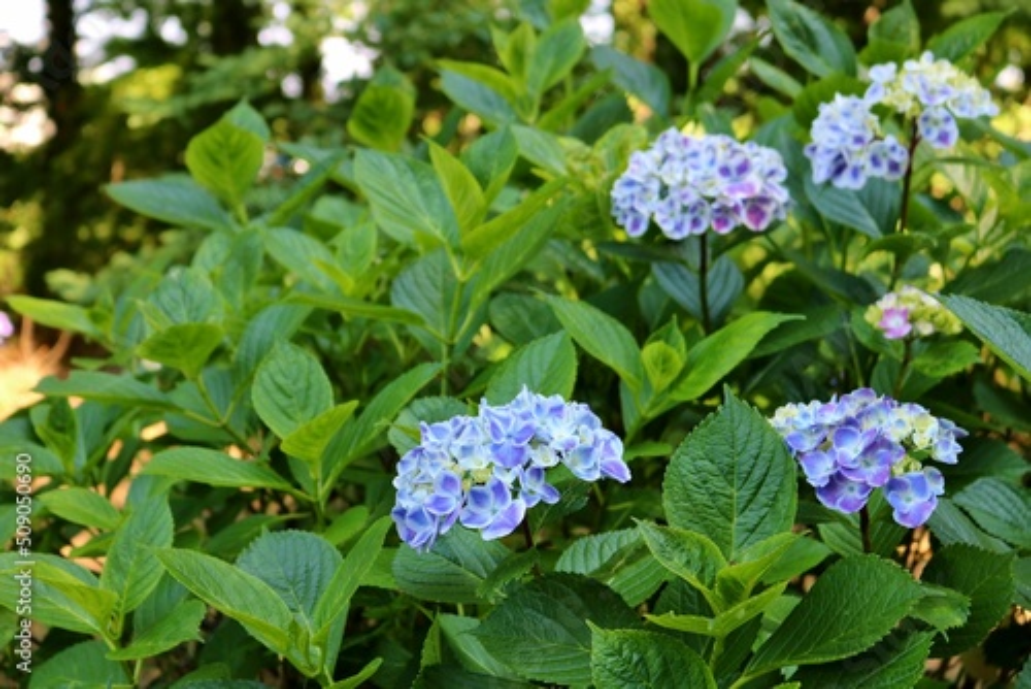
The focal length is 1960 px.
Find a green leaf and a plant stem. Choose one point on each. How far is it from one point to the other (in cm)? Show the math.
Green leaf: at (840, 615), depth ≈ 112.3 cm
Plant stem: at (704, 281), depth ≈ 164.9 cm
Difference across the image ≈ 21.0 cm
Depth difference = 164.9 - 112.3 = 52.6 cm
Distance = √(difference across the image² + depth difference²) = √(21.0² + 52.6²) = 56.6 cm
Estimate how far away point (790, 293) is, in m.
1.786
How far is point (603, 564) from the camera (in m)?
1.233
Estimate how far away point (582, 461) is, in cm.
116.9
